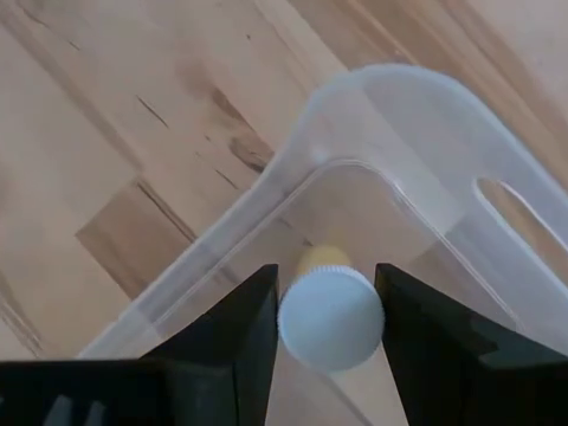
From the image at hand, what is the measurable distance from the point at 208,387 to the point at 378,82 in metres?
0.137

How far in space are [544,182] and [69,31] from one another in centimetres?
20.6

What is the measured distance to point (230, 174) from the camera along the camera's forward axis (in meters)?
0.160

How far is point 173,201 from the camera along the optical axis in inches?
6.42

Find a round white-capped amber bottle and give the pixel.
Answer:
[331,318]

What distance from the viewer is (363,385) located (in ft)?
0.537

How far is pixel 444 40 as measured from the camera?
0.150 metres

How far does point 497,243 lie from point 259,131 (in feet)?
0.356

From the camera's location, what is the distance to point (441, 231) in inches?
6.14

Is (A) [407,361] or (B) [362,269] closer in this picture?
(A) [407,361]

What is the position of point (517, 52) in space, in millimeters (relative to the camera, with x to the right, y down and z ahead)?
(93, -64, 148)

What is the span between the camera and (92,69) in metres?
0.161

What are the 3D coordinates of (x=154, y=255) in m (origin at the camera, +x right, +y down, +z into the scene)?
(-0.055, 0.018, 0.166)

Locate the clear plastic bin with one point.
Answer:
(466, 225)

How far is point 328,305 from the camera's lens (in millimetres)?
90

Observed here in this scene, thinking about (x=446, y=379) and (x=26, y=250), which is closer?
(x=446, y=379)

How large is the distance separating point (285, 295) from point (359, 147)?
8.5 centimetres

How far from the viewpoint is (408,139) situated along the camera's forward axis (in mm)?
154

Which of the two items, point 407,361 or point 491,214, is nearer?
point 407,361
